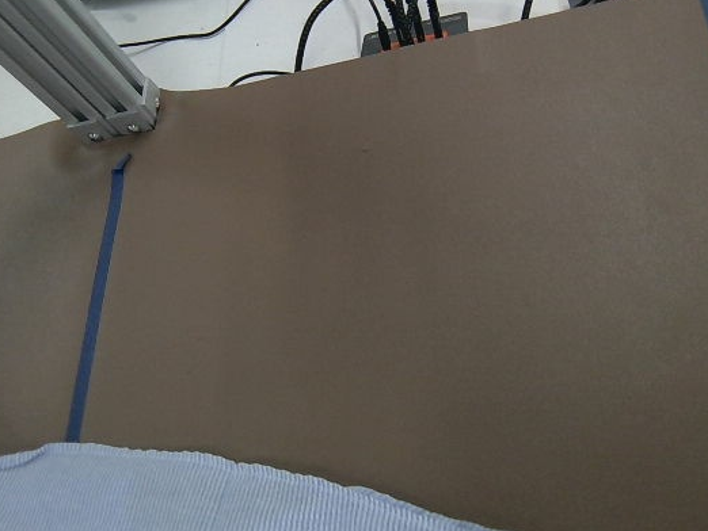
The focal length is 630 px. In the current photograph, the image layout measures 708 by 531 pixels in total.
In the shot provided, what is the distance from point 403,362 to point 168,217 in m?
0.195

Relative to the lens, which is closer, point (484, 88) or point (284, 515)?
point (284, 515)

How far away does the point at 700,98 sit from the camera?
1.143ft

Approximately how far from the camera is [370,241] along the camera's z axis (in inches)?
14.63

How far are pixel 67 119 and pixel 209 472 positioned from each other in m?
0.275

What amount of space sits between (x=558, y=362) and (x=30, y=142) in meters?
0.429

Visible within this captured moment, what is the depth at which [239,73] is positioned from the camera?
0.617 m

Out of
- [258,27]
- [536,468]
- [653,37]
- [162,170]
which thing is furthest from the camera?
[258,27]

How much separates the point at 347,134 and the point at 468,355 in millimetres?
169

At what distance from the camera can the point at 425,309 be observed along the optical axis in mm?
344

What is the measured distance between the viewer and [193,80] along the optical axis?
0.632 meters

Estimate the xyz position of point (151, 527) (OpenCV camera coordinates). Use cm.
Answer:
(-10.7, 13.9, 33.4)

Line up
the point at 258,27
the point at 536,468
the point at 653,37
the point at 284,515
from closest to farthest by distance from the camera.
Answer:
the point at 536,468 < the point at 284,515 < the point at 653,37 < the point at 258,27

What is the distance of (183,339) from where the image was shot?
38.1 centimetres

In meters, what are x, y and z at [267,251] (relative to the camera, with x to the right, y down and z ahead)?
(-0.054, -0.009, 0.390)

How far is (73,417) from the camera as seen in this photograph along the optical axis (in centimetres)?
38.2

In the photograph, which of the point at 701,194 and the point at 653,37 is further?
the point at 653,37

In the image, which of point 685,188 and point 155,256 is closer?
point 685,188

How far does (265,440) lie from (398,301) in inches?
4.11

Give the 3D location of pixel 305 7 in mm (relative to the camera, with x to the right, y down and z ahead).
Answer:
(-49, -262, 630)

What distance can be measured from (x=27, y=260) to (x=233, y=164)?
0.541ft

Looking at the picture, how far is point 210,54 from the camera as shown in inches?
25.25

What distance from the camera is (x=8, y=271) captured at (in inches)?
17.58
